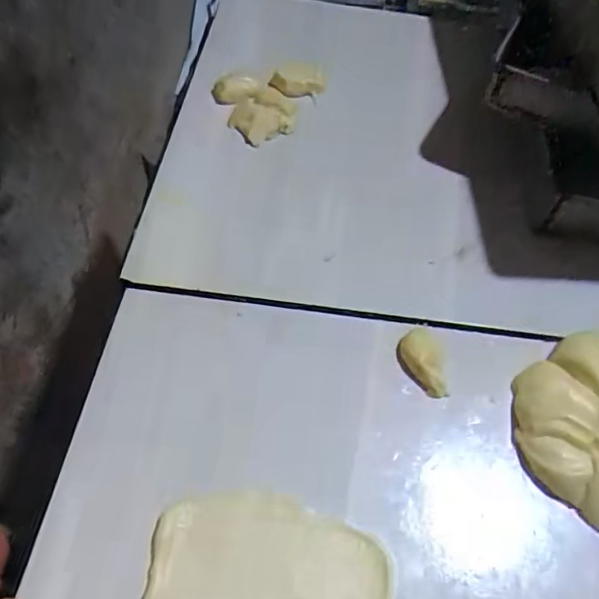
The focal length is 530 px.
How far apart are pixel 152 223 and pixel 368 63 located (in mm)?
456

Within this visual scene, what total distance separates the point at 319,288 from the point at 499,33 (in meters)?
0.42

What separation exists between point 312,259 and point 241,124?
0.18m

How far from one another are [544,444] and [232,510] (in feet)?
0.74

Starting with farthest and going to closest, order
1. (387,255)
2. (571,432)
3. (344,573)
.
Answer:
(387,255), (571,432), (344,573)

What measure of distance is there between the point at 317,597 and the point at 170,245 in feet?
1.12

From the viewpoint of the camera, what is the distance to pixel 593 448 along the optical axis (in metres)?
0.38

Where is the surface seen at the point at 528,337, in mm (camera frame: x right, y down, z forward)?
(193, 32, 444)

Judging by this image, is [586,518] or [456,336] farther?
[456,336]

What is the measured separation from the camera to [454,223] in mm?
502

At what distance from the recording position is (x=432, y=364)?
0.41m

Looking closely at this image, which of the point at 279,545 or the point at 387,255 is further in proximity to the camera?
the point at 387,255

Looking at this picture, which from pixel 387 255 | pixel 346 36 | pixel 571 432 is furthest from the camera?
pixel 346 36

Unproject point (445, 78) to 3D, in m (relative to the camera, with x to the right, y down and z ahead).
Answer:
(0.206, -0.314, 0.736)

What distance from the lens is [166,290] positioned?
0.45 m

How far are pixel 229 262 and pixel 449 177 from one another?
9.52 inches

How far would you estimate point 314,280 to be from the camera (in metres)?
0.51

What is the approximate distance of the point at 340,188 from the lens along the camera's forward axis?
426 mm

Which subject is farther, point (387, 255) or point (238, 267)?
point (238, 267)

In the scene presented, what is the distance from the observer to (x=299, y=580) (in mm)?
338

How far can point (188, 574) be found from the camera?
332 millimetres

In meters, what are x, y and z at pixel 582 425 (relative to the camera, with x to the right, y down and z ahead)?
(0.204, 0.090, 0.380)

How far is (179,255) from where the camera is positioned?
538 mm
